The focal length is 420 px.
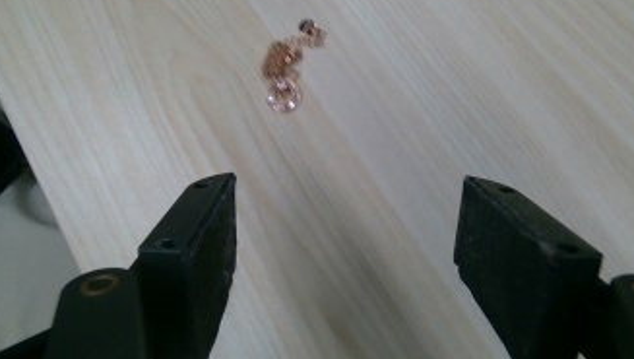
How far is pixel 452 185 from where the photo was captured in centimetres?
15.1

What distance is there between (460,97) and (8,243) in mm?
262

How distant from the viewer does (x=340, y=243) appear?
0.15 meters

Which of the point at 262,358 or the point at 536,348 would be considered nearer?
the point at 536,348

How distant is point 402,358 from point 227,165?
89 mm

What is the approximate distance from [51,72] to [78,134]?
0.098 feet

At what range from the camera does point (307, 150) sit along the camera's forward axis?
0.509 feet

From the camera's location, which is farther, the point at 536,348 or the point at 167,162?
the point at 167,162

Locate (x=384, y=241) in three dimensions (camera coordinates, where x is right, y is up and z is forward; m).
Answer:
(0.023, -0.022, 0.148)

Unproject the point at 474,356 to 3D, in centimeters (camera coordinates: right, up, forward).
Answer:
(5.1, -5.8, 14.0)

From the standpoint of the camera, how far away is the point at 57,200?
15.4 cm

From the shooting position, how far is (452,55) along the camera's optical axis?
0.527 feet

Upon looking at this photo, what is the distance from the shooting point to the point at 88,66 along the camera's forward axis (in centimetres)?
16.5

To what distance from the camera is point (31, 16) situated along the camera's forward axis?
0.557 feet

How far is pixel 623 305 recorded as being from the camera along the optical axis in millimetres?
62

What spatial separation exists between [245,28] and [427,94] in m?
0.08

